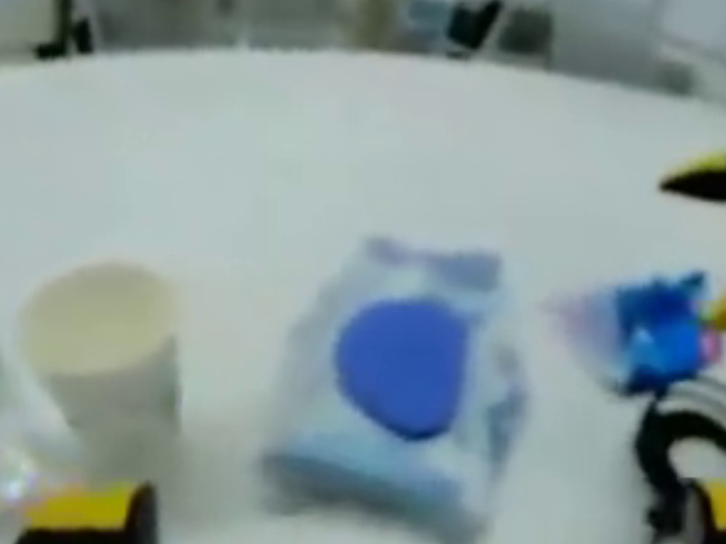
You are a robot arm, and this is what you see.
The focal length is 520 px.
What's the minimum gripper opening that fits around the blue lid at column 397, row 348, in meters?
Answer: 0.075
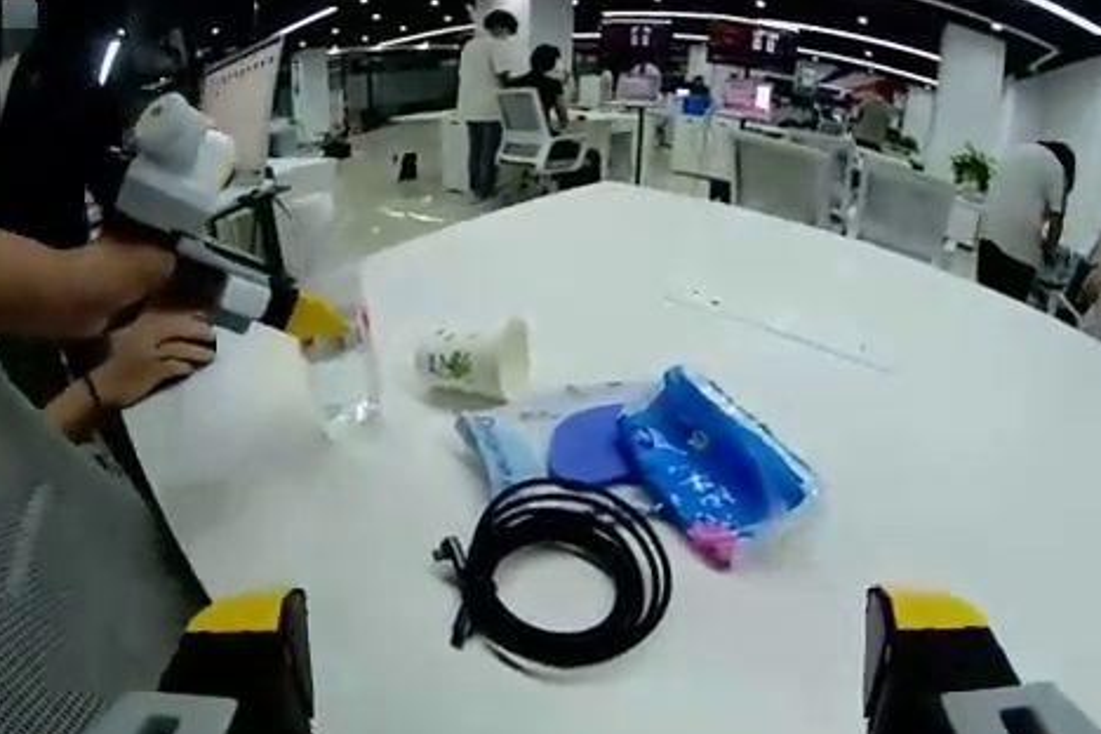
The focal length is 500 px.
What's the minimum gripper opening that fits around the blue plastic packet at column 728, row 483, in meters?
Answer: 0.084
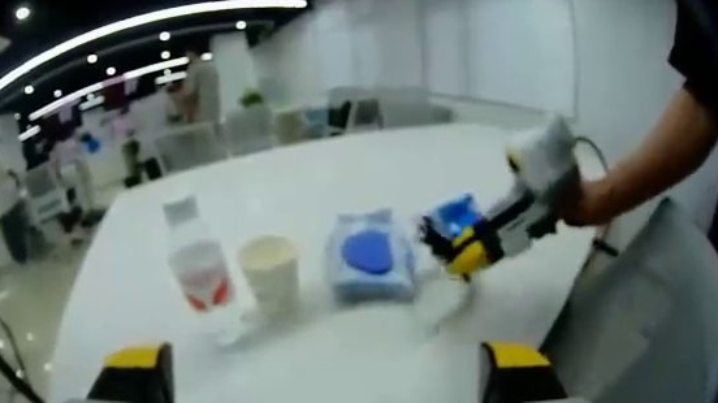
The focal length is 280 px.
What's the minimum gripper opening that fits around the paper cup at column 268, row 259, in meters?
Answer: 0.058
